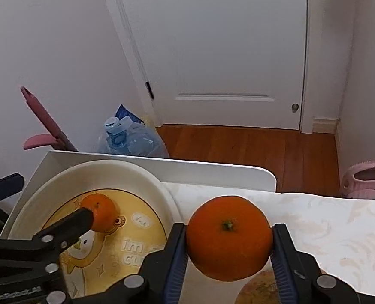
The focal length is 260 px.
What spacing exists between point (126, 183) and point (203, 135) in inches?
44.69

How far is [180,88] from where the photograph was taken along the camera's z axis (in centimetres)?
127.3

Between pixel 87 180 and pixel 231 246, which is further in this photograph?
pixel 87 180

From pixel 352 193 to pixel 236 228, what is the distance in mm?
575

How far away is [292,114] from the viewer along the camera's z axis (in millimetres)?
1192

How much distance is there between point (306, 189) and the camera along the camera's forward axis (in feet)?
3.40

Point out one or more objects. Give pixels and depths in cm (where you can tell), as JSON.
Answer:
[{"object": "water jug", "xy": [132, 139]}, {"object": "plate", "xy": [33, 203], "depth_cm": 25.3}]

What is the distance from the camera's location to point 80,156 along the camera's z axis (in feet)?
0.93

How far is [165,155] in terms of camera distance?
0.93 m

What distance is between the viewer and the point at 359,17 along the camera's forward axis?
0.70 metres

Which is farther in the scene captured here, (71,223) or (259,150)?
(259,150)

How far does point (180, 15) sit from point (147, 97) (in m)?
0.49

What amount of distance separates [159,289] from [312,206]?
18.4 cm

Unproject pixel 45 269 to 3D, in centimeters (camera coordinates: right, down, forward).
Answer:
(-7.7, 6.0, 11.5)

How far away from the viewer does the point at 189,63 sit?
1147 millimetres

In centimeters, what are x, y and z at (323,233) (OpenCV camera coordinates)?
(11.4, 6.9, 19.4)

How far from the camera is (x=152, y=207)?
24.3 centimetres

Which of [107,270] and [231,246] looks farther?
[107,270]
